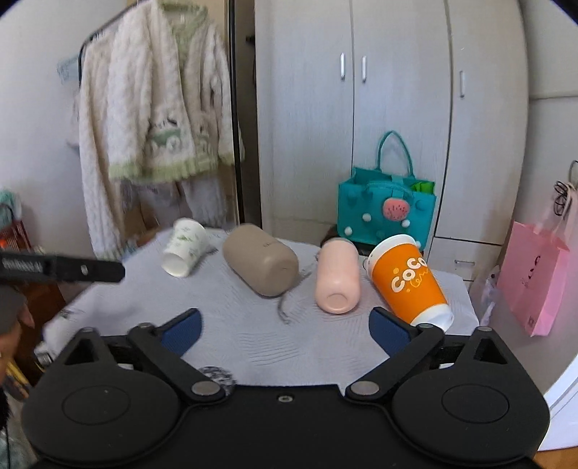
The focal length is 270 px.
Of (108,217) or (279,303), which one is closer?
(279,303)

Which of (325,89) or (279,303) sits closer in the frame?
(279,303)

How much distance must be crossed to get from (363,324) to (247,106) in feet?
3.48

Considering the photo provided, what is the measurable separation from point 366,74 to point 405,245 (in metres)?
0.71

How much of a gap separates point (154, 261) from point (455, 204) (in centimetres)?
97.9

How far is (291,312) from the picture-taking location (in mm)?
342

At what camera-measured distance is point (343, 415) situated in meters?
0.05

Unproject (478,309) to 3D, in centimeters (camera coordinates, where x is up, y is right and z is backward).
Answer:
(-24.0, 79.5, -86.6)

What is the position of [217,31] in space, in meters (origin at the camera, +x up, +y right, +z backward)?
(0.792, -0.239, -0.709)

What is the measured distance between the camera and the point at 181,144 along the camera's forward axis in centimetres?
71.2

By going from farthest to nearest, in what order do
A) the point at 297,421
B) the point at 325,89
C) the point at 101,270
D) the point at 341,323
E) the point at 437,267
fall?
the point at 437,267
the point at 325,89
the point at 341,323
the point at 101,270
the point at 297,421

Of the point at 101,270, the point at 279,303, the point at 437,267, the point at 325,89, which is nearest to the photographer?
the point at 101,270

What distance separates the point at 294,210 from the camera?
1.04m

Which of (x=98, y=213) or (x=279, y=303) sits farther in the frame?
(x=98, y=213)

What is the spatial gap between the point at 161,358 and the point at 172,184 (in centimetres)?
133.5

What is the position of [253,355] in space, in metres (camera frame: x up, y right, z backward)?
(-0.116, -0.034, -0.281)

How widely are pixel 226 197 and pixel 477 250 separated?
3.640ft

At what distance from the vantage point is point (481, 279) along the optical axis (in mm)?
903

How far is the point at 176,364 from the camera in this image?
0.07m

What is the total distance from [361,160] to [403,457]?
0.94 metres

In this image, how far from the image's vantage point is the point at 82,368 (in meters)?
0.05

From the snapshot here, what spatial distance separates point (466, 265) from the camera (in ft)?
3.08

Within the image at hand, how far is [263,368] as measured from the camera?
0.27 m
